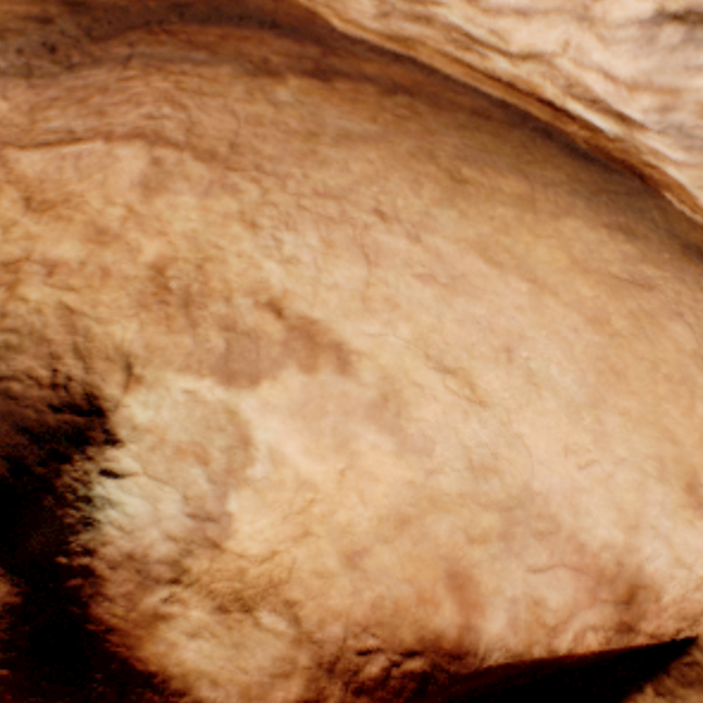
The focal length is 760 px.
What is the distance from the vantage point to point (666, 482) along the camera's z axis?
2768mm

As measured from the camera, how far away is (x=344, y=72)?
402 cm

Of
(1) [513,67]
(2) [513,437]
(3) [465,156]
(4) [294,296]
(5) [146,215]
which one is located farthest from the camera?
(1) [513,67]

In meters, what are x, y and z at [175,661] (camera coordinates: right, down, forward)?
(-0.60, 1.11, 2.75)

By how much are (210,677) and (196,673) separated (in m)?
0.05

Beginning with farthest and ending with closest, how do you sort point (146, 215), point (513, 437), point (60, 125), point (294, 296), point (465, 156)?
1. point (60, 125)
2. point (465, 156)
3. point (146, 215)
4. point (294, 296)
5. point (513, 437)

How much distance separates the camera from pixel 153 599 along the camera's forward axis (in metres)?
2.68

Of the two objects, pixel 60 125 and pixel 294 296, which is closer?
pixel 294 296

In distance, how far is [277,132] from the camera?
3585mm

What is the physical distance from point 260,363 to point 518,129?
1864 mm

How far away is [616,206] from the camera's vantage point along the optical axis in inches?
137

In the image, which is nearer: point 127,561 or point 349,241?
point 127,561

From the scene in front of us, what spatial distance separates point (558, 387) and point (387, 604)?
3.45ft

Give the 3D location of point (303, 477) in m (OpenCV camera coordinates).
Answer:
(-0.15, 0.44, 2.67)

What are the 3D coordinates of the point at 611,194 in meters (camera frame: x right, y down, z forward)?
(1.24, -0.73, 3.54)

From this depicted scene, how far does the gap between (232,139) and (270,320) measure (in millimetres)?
987

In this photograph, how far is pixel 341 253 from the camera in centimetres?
316

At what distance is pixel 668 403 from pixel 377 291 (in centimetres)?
124

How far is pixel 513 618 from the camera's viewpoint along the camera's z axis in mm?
2576

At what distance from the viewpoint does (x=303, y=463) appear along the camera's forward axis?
2.67 m

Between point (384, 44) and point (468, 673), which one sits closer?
point (468, 673)

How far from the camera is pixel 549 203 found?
3421 millimetres

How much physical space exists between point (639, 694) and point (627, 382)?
2.51 meters
